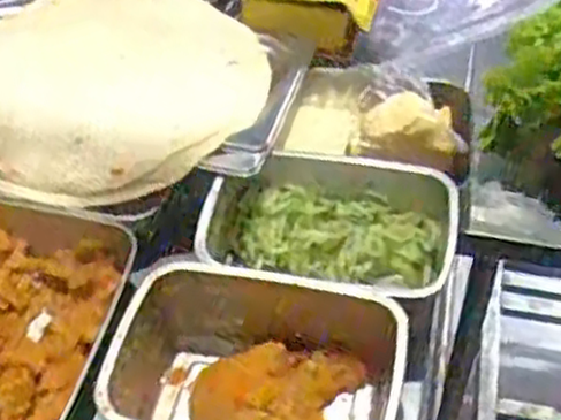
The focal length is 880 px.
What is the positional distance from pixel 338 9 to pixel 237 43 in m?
0.098

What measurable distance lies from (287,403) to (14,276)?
9.71 inches

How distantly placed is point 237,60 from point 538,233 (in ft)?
1.012

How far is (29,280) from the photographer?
696 millimetres

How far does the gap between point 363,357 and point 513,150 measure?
0.240 metres

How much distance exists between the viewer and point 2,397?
61.8 centimetres

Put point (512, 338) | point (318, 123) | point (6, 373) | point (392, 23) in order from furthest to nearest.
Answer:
point (512, 338)
point (392, 23)
point (318, 123)
point (6, 373)

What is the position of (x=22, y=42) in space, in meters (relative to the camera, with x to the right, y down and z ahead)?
(-0.238, -0.156, 0.824)

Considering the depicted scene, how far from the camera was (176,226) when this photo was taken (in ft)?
2.297

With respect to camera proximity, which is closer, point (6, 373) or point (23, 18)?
point (6, 373)

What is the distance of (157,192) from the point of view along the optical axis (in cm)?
70.0

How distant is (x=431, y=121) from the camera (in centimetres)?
74.6

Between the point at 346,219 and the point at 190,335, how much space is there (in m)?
0.156

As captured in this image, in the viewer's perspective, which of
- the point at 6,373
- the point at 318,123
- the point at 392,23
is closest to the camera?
the point at 6,373

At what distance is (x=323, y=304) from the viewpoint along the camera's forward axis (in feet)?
2.031

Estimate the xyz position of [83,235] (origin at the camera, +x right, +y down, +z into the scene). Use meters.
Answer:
(-0.156, 0.020, 0.712)

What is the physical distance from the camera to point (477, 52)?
809mm

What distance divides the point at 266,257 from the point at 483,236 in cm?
19.2

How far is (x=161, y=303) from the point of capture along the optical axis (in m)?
0.647

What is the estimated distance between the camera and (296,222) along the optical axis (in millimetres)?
710

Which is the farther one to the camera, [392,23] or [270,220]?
[392,23]

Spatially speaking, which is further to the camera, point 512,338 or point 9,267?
point 512,338

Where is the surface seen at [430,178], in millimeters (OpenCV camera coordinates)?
(119, -25, 692)
